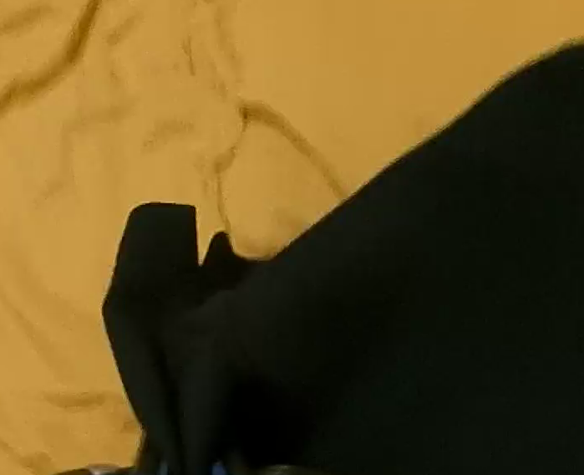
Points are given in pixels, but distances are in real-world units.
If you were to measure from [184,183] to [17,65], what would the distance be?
225 mm

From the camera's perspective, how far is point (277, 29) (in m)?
0.354

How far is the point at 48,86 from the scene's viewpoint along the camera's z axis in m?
0.410

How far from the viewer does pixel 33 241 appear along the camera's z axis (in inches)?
12.83

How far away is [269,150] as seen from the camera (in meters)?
0.311

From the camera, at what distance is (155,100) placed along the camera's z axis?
352mm

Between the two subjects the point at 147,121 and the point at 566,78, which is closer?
the point at 566,78

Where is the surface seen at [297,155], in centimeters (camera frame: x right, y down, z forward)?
(0.3, -3.9, 30.2)

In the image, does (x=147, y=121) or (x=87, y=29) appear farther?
(x=87, y=29)

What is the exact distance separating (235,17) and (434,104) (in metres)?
0.151

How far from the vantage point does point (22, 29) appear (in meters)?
0.463

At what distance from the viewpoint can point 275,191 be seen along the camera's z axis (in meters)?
0.298

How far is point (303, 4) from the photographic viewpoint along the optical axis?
35.9 cm

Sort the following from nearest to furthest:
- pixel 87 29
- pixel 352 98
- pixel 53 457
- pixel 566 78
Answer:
pixel 566 78, pixel 53 457, pixel 352 98, pixel 87 29

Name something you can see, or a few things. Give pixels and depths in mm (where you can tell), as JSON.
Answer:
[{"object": "orange bedspread", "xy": [195, 23], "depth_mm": 387}, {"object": "black garment", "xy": [530, 314]}]

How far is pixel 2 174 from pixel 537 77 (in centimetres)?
31.1

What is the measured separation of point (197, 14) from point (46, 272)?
196 millimetres

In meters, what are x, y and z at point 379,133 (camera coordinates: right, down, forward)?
(0.042, -0.049, 0.291)
